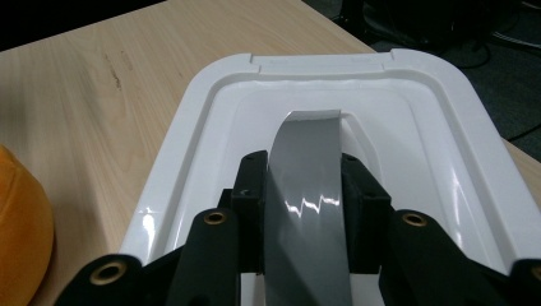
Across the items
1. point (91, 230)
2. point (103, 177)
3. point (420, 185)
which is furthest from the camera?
point (103, 177)

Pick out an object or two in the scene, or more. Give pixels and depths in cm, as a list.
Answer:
- grey handle (306, 191): 8.0 cm

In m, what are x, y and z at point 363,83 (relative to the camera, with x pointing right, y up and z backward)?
(0.057, 0.043, -0.171)

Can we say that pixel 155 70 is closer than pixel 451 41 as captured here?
Yes

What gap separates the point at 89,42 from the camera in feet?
1.48

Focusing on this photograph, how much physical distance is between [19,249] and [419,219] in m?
0.25

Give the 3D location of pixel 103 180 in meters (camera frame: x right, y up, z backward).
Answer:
(-0.178, -0.029, -0.295)

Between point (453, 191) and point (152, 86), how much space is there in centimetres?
37.4

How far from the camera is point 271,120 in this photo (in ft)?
0.53

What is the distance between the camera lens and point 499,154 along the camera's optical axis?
11.5 cm

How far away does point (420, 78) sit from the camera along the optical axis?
167 millimetres

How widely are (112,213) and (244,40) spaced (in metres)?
0.31

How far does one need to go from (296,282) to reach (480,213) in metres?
0.08

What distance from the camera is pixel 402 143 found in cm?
14.4

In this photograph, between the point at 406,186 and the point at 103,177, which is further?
the point at 103,177

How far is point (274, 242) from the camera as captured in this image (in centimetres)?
7.5

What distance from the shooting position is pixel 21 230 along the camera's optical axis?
195mm

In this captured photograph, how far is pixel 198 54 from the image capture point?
42.0 cm
